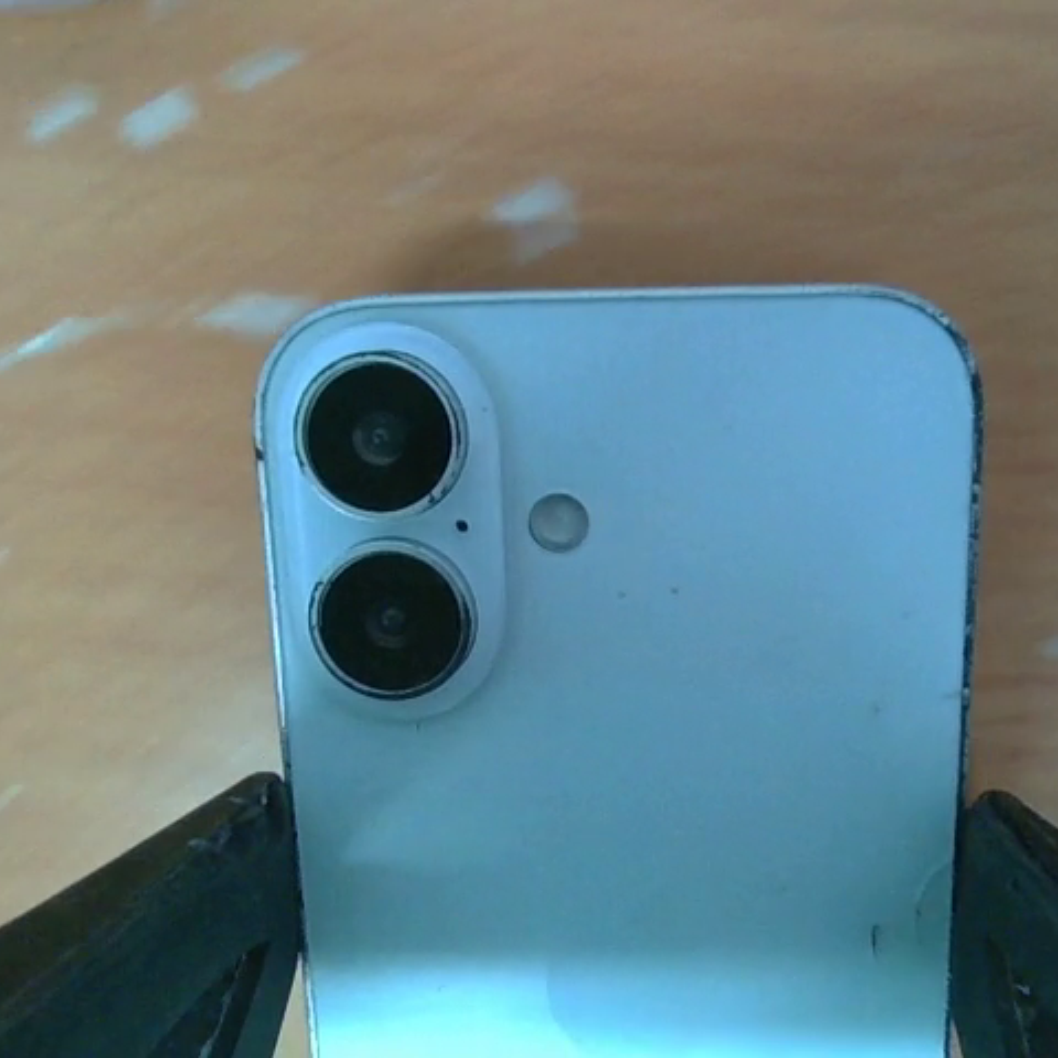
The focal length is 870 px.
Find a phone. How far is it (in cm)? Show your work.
Location: (620, 556)
Opposite edges: (278, 672), (968, 672)
Span in pixels = 968 − 278 = 690 px
True span ≈ 6.8 cm
Depth = focal length × true span ÷ span in pixels = 870 × 6.8 ÷ 690 = 8.6 cm
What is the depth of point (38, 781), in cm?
11.5
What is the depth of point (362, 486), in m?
0.081
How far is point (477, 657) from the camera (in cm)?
8.3
